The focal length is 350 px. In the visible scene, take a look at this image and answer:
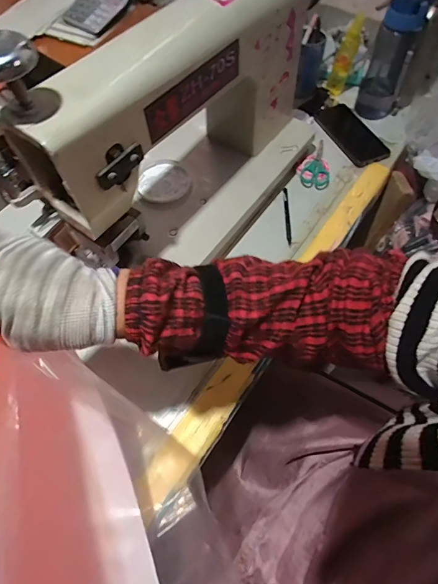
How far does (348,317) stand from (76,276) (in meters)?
0.220

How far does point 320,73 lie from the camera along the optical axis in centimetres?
79.1

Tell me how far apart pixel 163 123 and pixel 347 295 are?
268 mm

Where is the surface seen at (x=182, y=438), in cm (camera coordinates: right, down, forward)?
(-4.7, 18.6, 45.6)

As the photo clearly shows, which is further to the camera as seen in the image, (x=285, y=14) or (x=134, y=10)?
(x=134, y=10)

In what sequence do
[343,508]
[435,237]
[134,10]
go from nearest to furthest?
[343,508] < [435,237] < [134,10]

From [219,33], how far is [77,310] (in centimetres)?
34.2

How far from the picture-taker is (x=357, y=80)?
79.6 centimetres

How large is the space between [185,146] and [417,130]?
46.8 centimetres

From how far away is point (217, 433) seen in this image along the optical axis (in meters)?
0.461

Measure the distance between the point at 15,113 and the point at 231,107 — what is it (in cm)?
33.3

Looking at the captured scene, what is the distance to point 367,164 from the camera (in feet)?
2.177

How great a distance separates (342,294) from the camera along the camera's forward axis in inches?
11.56

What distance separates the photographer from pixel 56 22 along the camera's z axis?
2.917 feet

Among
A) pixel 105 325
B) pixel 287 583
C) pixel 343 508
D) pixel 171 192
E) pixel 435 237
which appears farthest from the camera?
pixel 435 237

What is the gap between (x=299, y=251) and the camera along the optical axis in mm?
593

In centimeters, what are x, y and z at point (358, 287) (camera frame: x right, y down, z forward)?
(11.4, -0.3, 28.8)

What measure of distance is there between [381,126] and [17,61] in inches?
27.34

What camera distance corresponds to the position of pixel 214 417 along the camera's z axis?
46.9 cm

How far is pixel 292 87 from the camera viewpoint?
0.601 meters

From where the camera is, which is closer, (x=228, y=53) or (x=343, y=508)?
(x=343, y=508)

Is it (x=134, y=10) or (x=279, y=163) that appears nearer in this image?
(x=279, y=163)

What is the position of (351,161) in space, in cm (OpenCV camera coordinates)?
(25.6, -25.2, 67.1)
